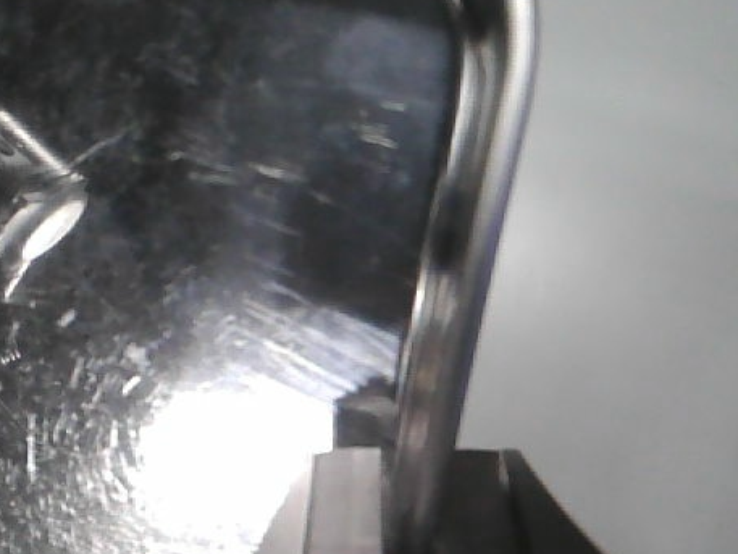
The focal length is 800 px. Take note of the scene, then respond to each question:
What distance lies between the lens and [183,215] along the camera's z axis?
0.16 meters

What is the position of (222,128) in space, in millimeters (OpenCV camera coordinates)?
(-29, -30, 161)

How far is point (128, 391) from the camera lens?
0.548 feet

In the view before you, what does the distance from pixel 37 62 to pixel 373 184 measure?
0.239ft

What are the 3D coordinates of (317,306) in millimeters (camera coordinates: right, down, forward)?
(-10, 6, 159)

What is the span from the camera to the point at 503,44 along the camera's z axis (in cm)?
16.2

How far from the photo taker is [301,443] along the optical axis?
16.2 cm

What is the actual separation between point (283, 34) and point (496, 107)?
0.145 ft

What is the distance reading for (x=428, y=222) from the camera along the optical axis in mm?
155

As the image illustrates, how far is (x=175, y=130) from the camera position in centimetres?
16.3

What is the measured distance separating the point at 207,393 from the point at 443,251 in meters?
0.06

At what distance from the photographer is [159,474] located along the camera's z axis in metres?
0.17

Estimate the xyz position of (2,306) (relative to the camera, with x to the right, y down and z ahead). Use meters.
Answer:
(-0.076, 0.006, 0.171)

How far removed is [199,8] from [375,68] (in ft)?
0.12

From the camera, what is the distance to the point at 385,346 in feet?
0.52

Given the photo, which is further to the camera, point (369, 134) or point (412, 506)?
point (369, 134)

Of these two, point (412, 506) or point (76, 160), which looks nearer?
point (412, 506)

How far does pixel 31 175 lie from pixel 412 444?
0.10m

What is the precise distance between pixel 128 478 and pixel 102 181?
0.06m

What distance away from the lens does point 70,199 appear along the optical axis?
6.62 inches

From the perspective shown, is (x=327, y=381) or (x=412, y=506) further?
(x=327, y=381)
